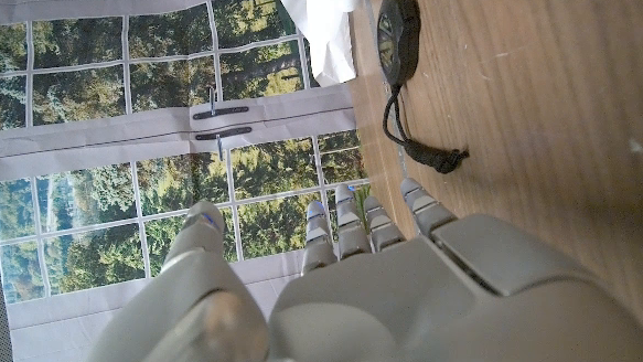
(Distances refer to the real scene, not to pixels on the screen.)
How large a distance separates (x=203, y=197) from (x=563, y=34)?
1.849ft

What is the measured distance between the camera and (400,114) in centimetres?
27.8

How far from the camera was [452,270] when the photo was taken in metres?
0.062

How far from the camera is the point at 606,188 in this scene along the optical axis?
0.292 ft

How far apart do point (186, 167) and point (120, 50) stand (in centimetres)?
30.0

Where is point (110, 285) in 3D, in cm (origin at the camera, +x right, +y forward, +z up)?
(-44.2, 50.3, -20.2)

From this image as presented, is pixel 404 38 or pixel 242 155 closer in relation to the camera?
pixel 404 38

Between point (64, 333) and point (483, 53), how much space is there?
79.1 cm

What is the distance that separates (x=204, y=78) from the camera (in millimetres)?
572

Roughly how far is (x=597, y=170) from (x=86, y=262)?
738 millimetres

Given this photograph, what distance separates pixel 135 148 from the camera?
1.741 feet

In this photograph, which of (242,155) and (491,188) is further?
(242,155)

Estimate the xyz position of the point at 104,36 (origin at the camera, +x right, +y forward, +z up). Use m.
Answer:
(-0.499, 0.574, 0.302)

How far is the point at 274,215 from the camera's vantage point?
0.540 metres

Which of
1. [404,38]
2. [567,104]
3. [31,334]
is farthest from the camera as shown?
[31,334]

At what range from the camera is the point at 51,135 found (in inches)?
20.52

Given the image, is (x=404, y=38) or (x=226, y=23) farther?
(x=226, y=23)

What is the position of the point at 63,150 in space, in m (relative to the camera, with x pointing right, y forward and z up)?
(-0.545, 0.518, 0.058)

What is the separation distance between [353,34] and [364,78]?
0.071 metres

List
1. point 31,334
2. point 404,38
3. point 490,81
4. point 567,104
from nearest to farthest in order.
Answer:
point 567,104 → point 490,81 → point 404,38 → point 31,334

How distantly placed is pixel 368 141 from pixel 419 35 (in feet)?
0.892

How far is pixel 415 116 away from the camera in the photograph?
240 mm

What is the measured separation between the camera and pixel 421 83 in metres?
0.214
